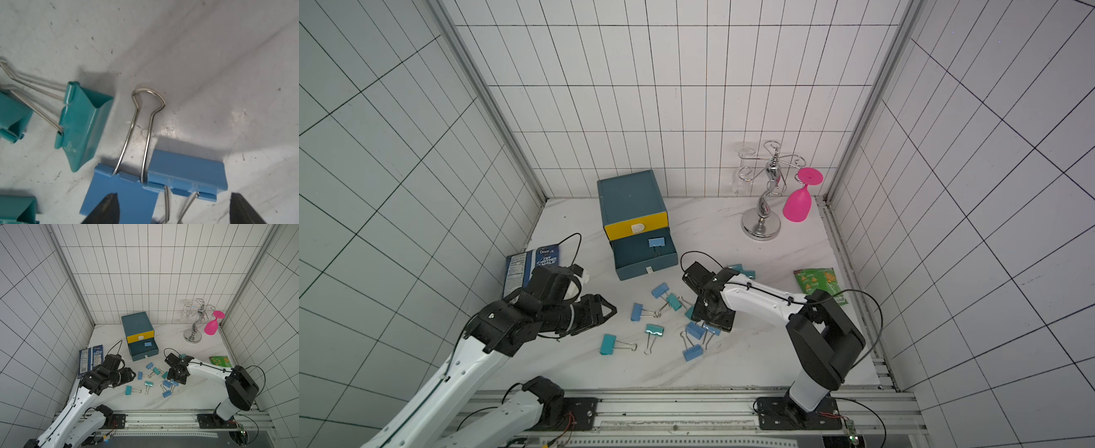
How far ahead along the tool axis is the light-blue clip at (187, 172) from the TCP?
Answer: 0.6 in
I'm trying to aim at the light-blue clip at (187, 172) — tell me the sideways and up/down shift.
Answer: 0.3 in right, 0.2 in up
